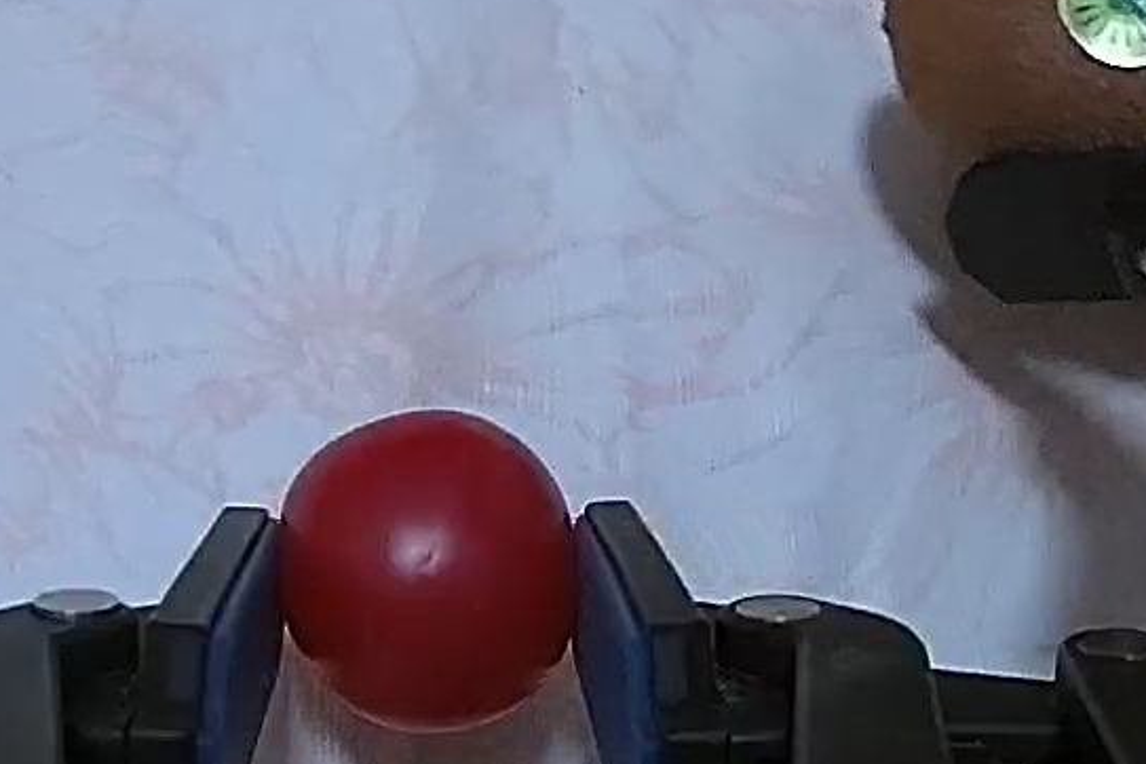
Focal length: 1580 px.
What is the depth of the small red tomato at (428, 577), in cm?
15.4
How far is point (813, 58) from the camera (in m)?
0.238
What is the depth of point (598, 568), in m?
0.139
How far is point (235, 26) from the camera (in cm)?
23.0
